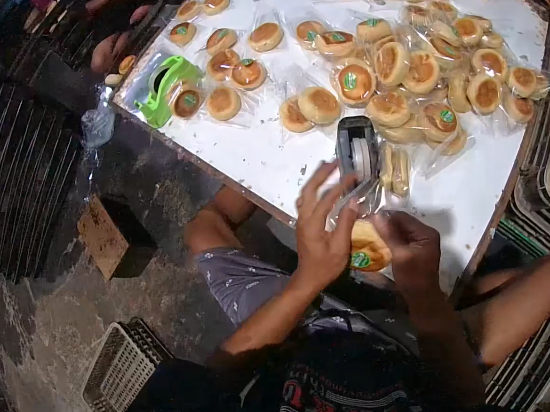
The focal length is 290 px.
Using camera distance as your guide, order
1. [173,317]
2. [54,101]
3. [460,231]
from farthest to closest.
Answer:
[54,101] → [173,317] → [460,231]

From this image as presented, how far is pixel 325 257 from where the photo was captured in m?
0.34

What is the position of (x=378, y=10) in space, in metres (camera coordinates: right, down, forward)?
(0.264, -0.548, 0.627)

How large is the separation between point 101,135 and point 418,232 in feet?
4.13

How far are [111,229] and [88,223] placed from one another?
12.4cm

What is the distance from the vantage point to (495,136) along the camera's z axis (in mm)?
506

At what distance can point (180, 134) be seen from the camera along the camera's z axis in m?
0.73

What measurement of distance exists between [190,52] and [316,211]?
2.270 ft

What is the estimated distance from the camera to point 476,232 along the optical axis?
500mm

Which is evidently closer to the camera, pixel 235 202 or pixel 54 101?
pixel 235 202

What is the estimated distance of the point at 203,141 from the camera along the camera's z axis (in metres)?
0.71

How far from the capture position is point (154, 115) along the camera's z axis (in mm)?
699

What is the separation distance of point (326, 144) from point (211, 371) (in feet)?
2.79

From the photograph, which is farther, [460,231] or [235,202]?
[235,202]

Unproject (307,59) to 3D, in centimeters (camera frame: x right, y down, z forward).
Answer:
(7.1, -36.4, 64.6)

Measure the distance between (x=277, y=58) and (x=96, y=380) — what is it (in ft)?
4.45

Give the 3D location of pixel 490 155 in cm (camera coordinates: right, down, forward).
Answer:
(47.7, -12.1, 50.9)

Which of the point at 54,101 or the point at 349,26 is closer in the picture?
the point at 349,26

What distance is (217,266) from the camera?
59.6cm

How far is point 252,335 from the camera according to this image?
0.37 m

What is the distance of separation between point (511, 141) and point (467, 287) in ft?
1.17

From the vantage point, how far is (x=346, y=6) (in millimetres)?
650

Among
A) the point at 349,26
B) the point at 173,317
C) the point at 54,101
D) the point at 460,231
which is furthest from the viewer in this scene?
the point at 54,101
